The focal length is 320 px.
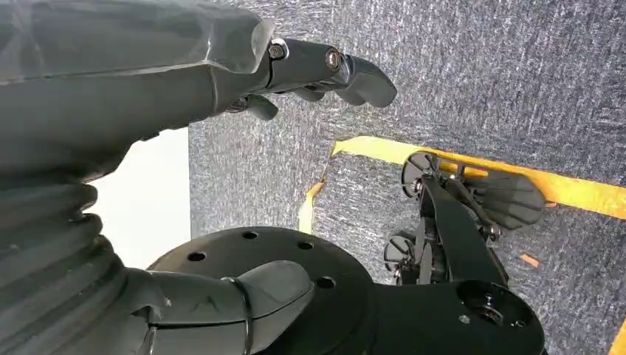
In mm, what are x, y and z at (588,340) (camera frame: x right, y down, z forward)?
(405, 242, 469)

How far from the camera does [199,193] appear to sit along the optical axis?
104.1cm

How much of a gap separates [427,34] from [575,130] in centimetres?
26.1

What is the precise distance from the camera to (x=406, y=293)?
8.11 inches

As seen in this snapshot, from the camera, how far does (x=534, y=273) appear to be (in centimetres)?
49.2

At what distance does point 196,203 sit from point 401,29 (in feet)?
2.733

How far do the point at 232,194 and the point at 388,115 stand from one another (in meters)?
0.538

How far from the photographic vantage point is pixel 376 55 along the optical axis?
579 mm

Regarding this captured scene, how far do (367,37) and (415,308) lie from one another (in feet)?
1.694

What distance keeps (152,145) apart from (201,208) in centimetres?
25.0

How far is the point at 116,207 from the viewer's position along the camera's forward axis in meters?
0.923

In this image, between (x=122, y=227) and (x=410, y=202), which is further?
(x=122, y=227)

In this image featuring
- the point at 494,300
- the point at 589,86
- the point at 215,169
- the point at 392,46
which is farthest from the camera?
the point at 215,169

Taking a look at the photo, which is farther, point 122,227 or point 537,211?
point 122,227

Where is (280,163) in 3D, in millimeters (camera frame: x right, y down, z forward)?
(-95, -38, 789)

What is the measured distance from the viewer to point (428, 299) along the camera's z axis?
8.01 inches

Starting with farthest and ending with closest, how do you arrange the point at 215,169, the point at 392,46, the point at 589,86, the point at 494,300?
1. the point at 215,169
2. the point at 392,46
3. the point at 589,86
4. the point at 494,300

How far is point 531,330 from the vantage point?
0.188 m

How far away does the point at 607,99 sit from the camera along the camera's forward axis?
0.403 metres

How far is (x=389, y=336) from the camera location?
0.560 ft

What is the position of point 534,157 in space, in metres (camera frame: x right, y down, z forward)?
(0.320, -0.032, 0.463)

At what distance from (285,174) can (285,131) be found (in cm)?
10.8

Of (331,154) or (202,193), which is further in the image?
(202,193)
